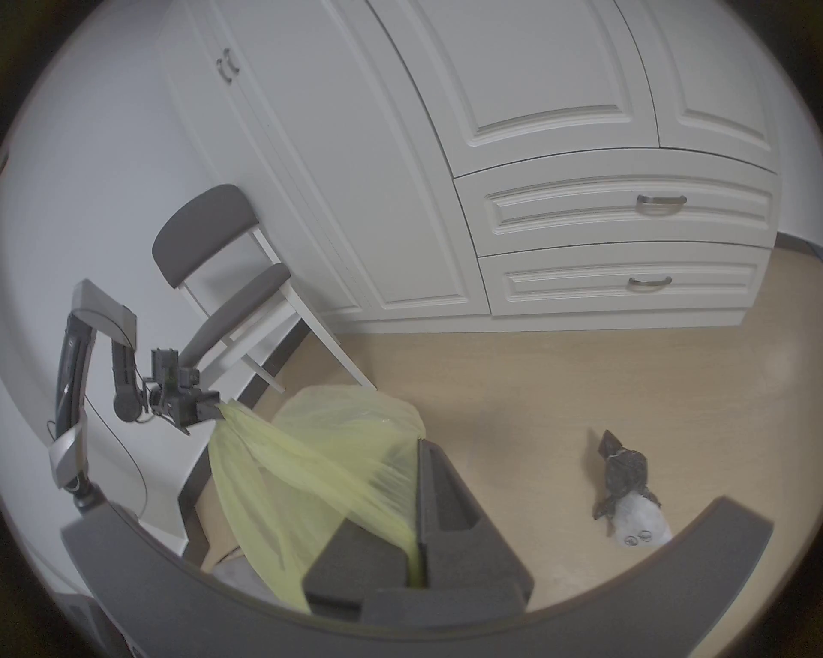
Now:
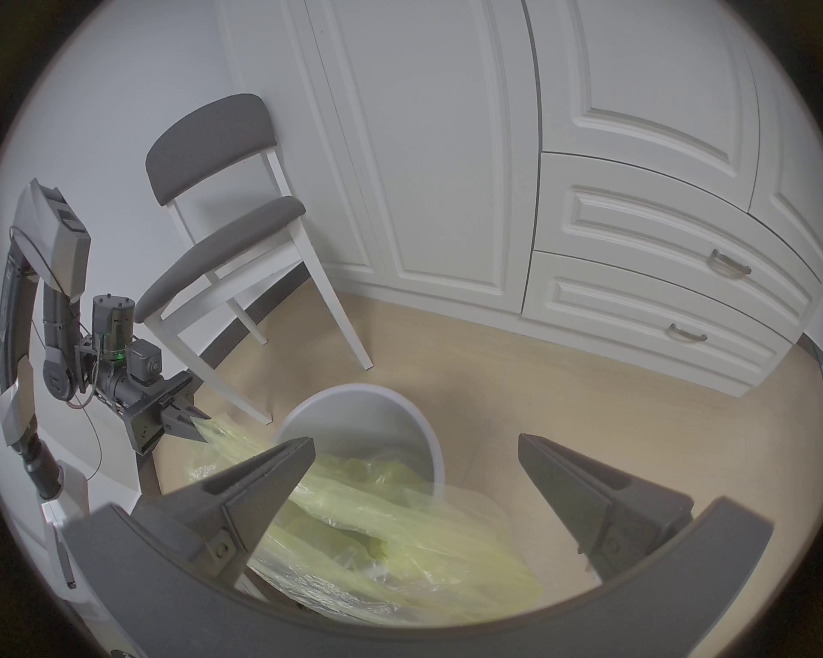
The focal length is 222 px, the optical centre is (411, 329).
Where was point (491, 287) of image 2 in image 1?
[458, 297]
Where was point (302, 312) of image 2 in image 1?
[309, 358]
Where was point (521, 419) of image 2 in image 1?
[516, 406]
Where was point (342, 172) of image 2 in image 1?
[315, 235]
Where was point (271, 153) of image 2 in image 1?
[257, 230]
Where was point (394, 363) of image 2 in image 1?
[394, 383]
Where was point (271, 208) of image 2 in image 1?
[265, 276]
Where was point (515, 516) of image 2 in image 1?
[521, 493]
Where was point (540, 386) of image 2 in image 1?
[524, 372]
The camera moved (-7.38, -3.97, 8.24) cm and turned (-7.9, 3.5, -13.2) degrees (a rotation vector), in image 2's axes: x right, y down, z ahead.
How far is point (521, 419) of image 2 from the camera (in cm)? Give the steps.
Same point in image 1: (516, 406)
Lens distortion: too large to triangulate
Estimated depth ≈ 43.2 cm
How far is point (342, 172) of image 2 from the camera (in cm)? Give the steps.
Same point in image 1: (315, 235)
Lens distortion: too large to triangulate
Estimated depth ≈ 46.8 cm
